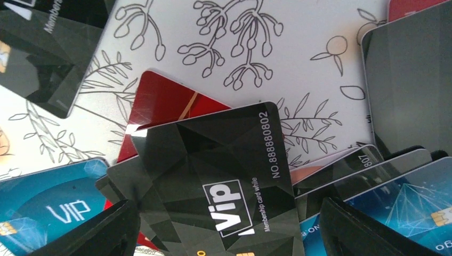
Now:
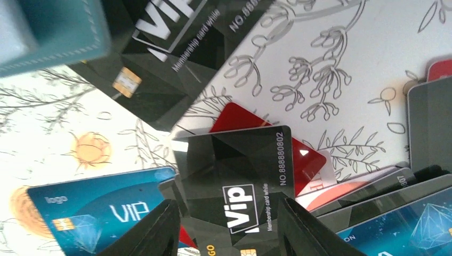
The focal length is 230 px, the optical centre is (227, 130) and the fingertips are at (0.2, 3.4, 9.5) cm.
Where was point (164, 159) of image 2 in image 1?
[73, 147]
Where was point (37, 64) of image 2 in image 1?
out of view
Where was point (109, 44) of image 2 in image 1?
out of view
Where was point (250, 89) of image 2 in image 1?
[151, 52]
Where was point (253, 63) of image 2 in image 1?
[147, 14]
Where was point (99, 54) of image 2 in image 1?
out of view
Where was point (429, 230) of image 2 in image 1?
[407, 215]
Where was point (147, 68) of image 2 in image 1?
[11, 30]
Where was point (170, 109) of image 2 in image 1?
[60, 84]
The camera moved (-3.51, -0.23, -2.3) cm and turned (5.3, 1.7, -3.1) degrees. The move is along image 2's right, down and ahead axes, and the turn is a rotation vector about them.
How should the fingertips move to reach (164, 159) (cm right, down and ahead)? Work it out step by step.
Same point in image 1: (73, 147)
Lens distortion: small
With the camera's turn undone = (73, 147) rotated by (-5.3, -1.7, 3.1) degrees = (60, 160)
Parallax in x = 60 - 164 = -104 px
Pixels from centre = 60 - 227 = -167 px
Depth = (focal length * move right - pixels from centre * move ahead) / parallax = (230 * (-3.51) - (-167) * (-2.3)) / (-104) = (-807.3 - 384.1) / (-104) = -1191.4 / (-104) = 11.5 cm
Right of the camera = (x - centre x) * depth / focal length = (164 - 227) * 11.5 / 230 = -3.1 cm
Down from the camera = (y - centre y) * depth / focal length = (159 - 130) * 11.5 / 230 = 1.4 cm
From the fingertips = (right, down, depth) - fingertips = (-3.1, 1.4, 11.5) - (0.2, 3.4, 9.5) = (-3.3, -2.0, 2.0) cm
Between the fingers? no
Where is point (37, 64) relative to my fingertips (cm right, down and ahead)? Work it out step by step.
Same point in image 1: out of view, so can't triangulate
Depth: about 8.3 cm
Right of the camera = (x - centre x) * depth / focal length = (37 - 227) * 8.3 / 230 = -6.9 cm
Down from the camera = (y - centre y) * depth / focal length = (64 - 130) * 8.3 / 230 = -2.4 cm
From the fingertips = (right, down, depth) - fingertips = (-6.9, -2.4, 8.3) - (0.2, 3.4, 9.5) = (-7.1, -5.8, -1.2) cm
Between the fingers? no
